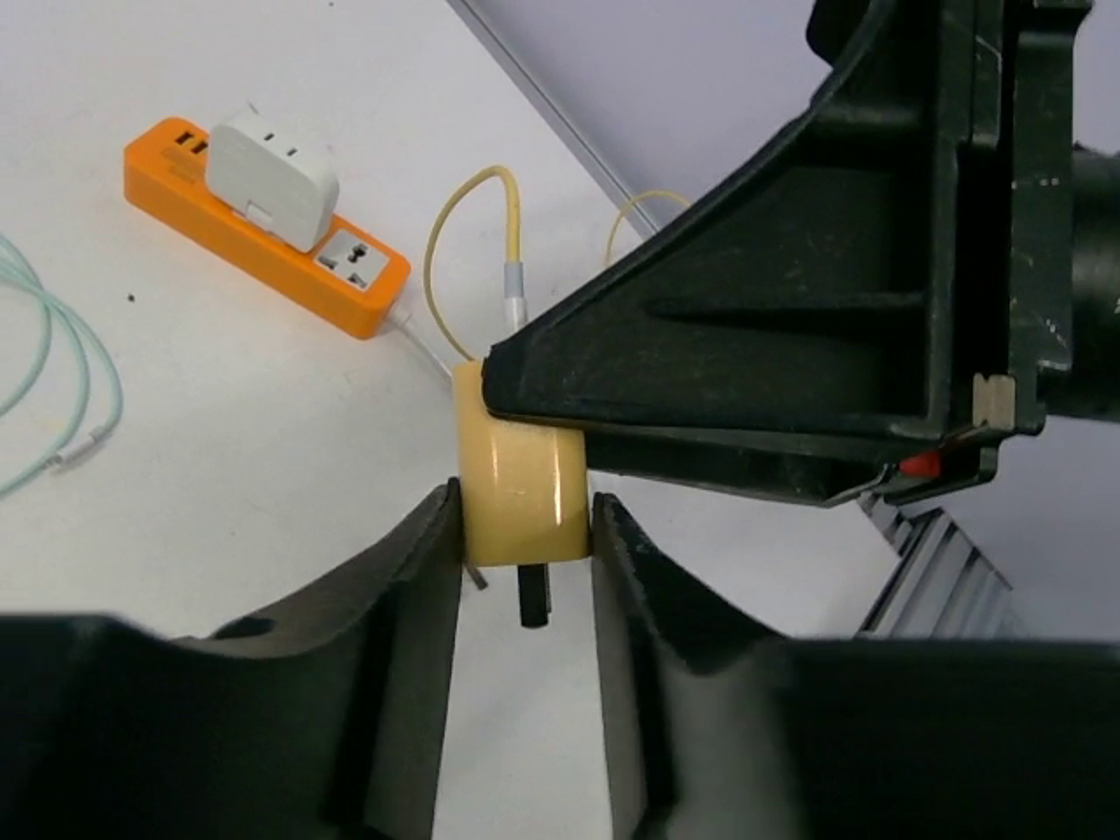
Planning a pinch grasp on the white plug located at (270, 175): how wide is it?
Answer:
Approximately 6.8 centimetres
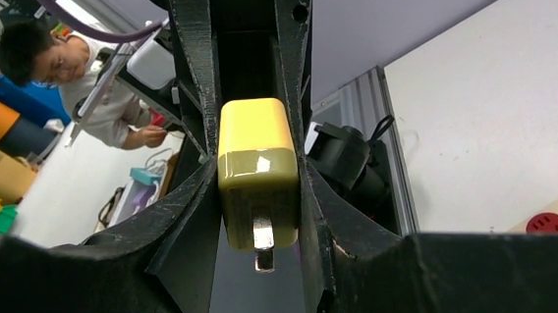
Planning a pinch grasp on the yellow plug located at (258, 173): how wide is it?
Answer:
Approximately 2.5 centimetres
